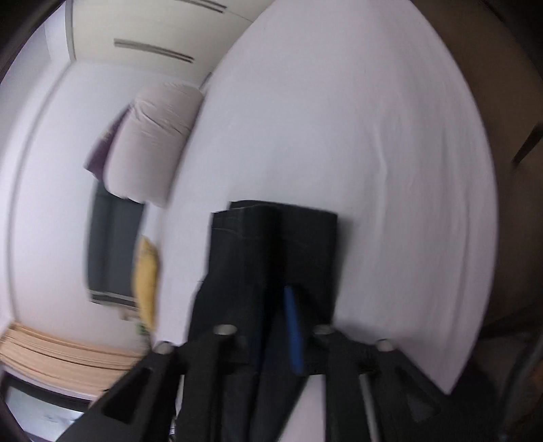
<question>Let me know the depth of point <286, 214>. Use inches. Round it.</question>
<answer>~6 inches.</answer>
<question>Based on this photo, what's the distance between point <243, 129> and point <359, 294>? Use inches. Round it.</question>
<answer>~13 inches.</answer>
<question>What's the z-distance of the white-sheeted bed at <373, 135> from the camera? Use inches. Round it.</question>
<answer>~5 inches.</answer>
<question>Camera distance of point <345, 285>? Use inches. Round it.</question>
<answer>~5 inches.</answer>
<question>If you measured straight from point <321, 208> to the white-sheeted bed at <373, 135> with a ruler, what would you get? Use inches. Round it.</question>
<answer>~3 inches.</answer>
